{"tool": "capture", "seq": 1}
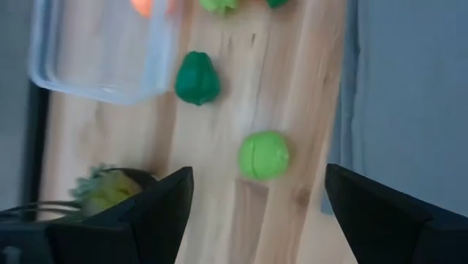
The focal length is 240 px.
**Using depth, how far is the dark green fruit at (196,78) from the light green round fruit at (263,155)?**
0.101 m

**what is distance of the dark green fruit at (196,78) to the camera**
0.237 m

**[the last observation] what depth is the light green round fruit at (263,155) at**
0.222 m

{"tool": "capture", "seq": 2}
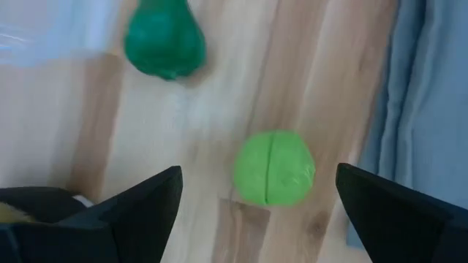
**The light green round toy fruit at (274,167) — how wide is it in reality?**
0.049 m

